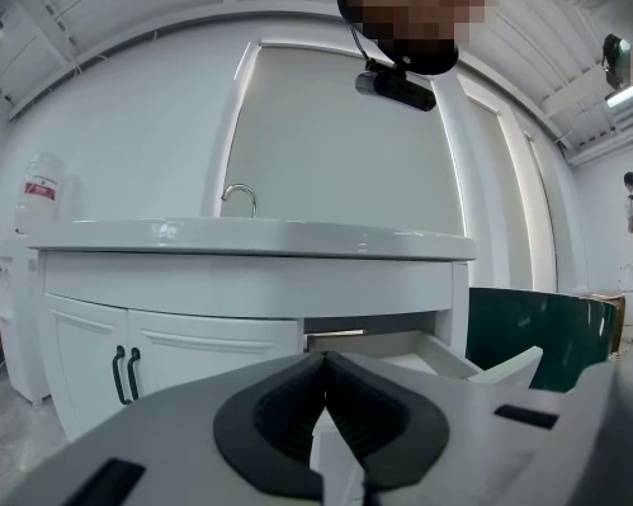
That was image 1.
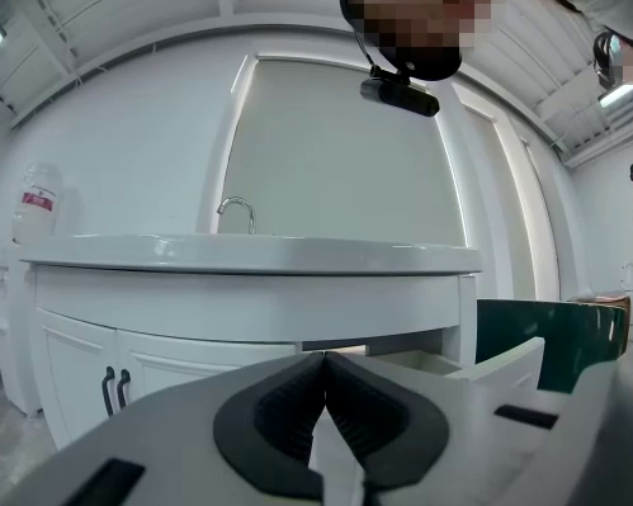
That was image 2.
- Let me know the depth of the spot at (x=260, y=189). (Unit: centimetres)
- Approximately 96.8 centimetres
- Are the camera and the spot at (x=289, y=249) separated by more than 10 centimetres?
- Yes
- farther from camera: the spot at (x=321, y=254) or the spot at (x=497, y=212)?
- The spot at (x=497, y=212)
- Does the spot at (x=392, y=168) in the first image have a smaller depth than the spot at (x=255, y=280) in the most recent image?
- No
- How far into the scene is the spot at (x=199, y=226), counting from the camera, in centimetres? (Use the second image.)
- Approximately 75.1 centimetres
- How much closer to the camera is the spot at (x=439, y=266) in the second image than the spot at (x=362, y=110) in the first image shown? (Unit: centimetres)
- 80.1 centimetres
